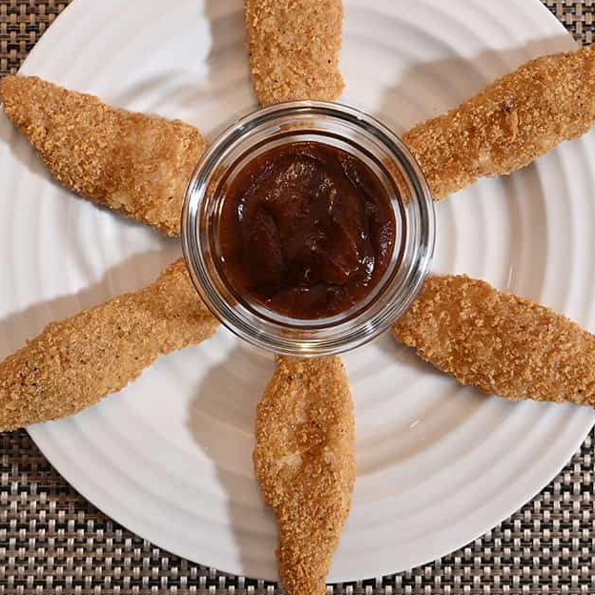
**Question:** Find the true width of the small glass dipping bowl at pixel column 387, row 175. Answer in millimeters.
**Answer:** 95

**Question:** What is the distance between the small glass dipping bowl at pixel column 387, row 175 and the round white plate at pixel column 222, row 380, measured point to point? Answer in millimeters.
**Answer:** 112

